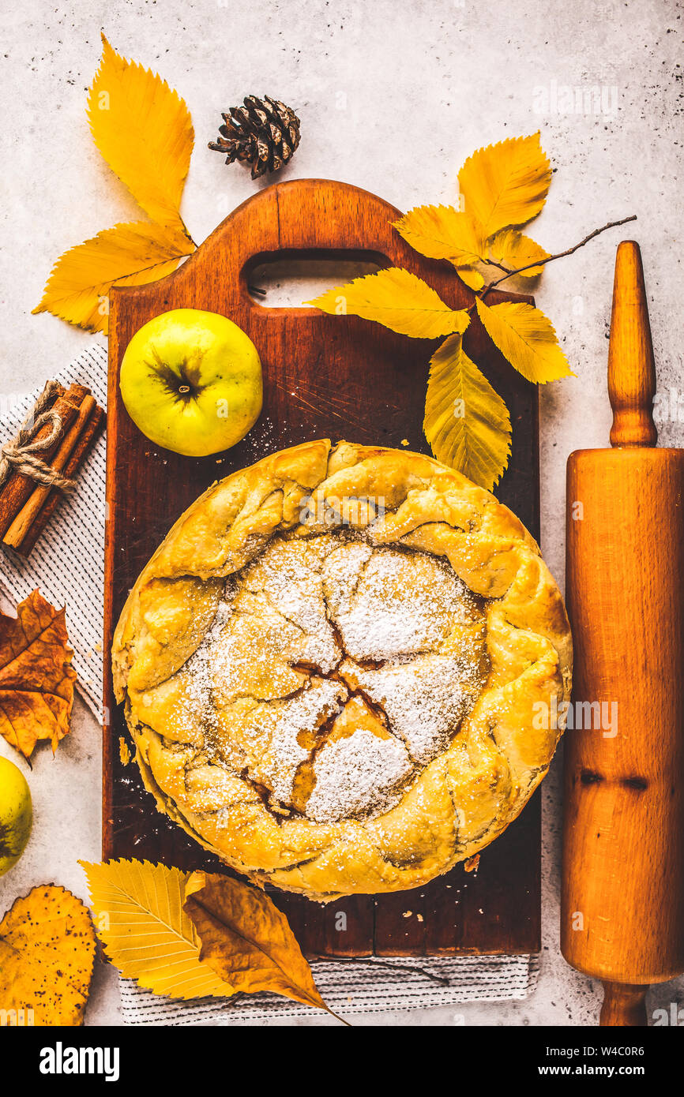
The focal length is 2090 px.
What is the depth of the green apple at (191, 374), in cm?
100.0
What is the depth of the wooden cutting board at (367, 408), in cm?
103.7
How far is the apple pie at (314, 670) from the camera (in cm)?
98.7
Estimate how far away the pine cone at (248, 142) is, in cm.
105.7
